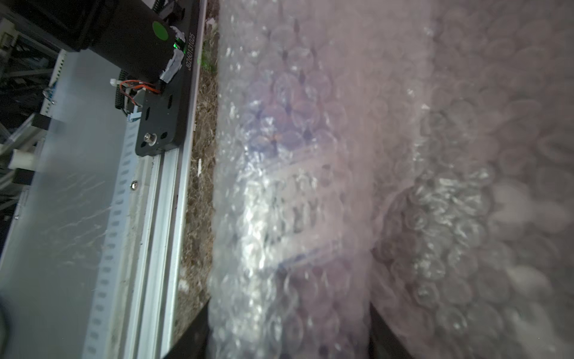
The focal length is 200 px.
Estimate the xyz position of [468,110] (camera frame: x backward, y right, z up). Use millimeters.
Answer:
(-92, 84, 30)

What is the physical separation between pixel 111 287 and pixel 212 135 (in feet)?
0.570

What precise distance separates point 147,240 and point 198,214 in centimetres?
7.1

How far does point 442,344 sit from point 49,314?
1.338 feet

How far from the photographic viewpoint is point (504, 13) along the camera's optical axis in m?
0.094

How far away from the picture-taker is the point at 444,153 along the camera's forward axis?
0.093 metres

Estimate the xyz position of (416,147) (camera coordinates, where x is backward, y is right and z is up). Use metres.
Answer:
(-0.099, 0.065, 0.015)

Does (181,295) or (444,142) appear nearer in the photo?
(444,142)

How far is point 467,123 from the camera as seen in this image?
0.300 ft

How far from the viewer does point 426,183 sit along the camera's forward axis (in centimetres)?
9.4

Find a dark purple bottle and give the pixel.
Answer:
(279, 130)

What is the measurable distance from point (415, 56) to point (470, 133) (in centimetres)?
4.9

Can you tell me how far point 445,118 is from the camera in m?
0.096

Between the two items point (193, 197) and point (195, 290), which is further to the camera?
point (193, 197)

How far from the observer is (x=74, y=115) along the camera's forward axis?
0.380 metres

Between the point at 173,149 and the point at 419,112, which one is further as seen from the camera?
the point at 173,149

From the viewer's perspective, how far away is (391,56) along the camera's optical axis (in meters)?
0.115

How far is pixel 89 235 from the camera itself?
0.796 feet
